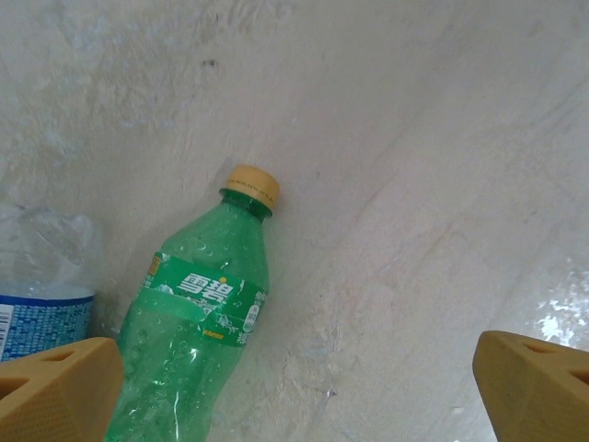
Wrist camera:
Is the statement 'the green bottle at (x=189, y=321) is to the left of the gripper, as the camera sees it' true or false?
True
Compared with the green bottle at (x=189, y=321), does the yellow cap at (x=248, y=180) have more room between it and the photo's top edge?
No
